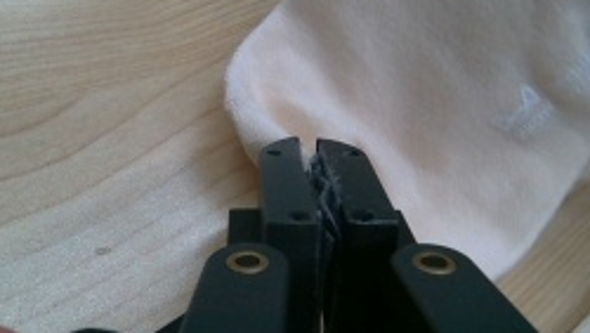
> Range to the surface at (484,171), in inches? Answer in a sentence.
Seen from the camera, the surface at (484,171) lies at a depth of 4.9 in.
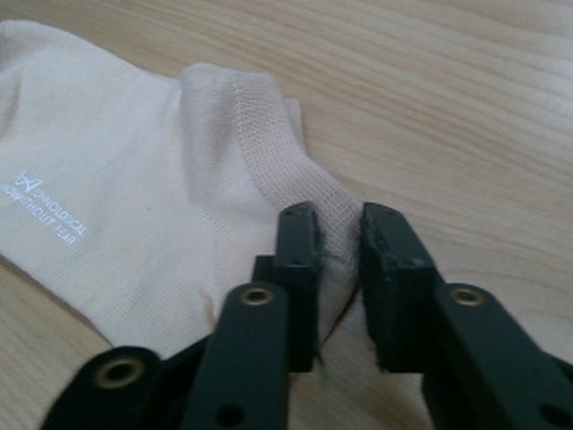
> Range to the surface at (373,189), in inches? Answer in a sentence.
Seen from the camera, the surface at (373,189) lies at a depth of 4.9 in.
